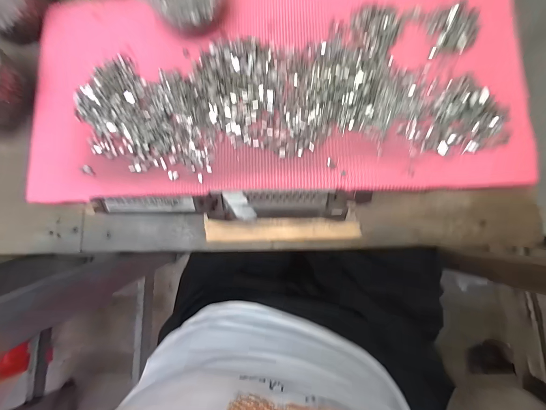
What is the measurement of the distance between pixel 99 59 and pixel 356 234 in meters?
0.38

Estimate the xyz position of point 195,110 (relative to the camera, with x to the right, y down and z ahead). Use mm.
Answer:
(-92, -112, 287)

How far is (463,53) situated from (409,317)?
0.34 metres

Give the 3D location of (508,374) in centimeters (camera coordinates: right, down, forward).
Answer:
(76.3, 55.0, 78.8)

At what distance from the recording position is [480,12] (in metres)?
0.27

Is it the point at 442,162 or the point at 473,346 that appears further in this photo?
the point at 473,346

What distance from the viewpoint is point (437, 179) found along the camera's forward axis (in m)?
0.26

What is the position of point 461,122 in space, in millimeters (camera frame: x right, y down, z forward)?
(197, -86, 253)

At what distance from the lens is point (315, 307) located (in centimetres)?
36.6

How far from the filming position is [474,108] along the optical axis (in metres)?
0.25

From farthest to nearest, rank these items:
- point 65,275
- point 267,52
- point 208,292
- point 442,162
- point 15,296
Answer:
1. point 65,275
2. point 15,296
3. point 208,292
4. point 267,52
5. point 442,162

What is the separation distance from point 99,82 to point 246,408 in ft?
1.24

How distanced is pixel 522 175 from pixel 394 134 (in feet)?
0.44

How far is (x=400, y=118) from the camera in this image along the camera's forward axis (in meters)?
0.27

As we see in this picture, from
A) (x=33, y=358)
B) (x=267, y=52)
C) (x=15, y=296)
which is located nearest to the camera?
(x=267, y=52)

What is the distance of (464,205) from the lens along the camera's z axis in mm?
261

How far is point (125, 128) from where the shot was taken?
11.55 inches

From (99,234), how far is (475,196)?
43.5 cm

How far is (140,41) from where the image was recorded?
312 millimetres

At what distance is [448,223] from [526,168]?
93mm

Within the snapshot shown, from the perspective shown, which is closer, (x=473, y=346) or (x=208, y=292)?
(x=208, y=292)

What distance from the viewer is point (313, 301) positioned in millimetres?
375

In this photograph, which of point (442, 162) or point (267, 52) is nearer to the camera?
point (442, 162)
